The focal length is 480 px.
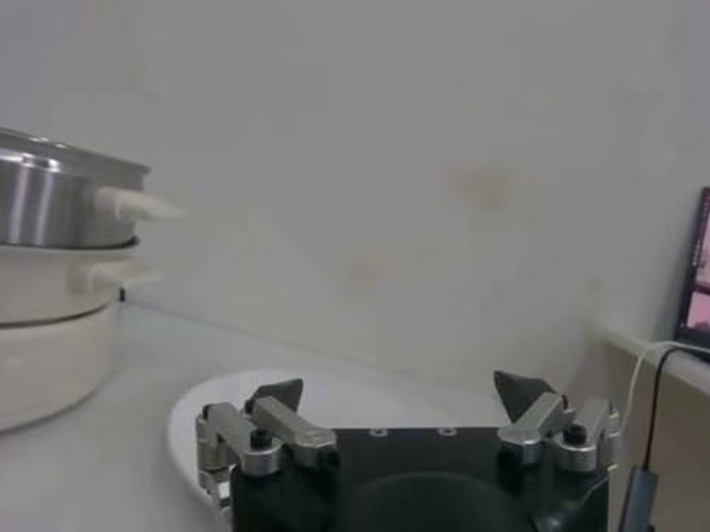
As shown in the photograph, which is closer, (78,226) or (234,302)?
(78,226)

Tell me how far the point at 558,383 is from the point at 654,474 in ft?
0.82

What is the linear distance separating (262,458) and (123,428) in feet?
1.09

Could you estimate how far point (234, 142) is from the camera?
76.1 cm

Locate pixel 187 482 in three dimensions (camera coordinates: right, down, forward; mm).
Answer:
(-128, 165, 366)

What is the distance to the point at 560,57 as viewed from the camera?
2.377ft

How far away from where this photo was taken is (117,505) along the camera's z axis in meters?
0.33

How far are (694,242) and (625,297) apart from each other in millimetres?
141

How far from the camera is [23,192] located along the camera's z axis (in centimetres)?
33.6

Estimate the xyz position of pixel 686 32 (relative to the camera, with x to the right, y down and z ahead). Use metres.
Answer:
(0.521, -0.367, 0.723)

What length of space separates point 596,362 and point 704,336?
0.17 m

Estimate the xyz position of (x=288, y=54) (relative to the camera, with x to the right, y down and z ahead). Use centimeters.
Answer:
(-10.0, -32.2, 73.5)

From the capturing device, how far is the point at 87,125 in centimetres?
77.7

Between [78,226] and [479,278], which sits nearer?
[78,226]

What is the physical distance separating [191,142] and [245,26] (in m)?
0.20

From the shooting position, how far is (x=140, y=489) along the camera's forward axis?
0.35 meters

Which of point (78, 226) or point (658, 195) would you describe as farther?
point (658, 195)

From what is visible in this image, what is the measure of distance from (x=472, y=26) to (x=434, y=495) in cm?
74.7

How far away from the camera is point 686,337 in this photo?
2.338 ft

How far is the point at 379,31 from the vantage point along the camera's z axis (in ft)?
2.37

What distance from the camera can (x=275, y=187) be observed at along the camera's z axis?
0.75m
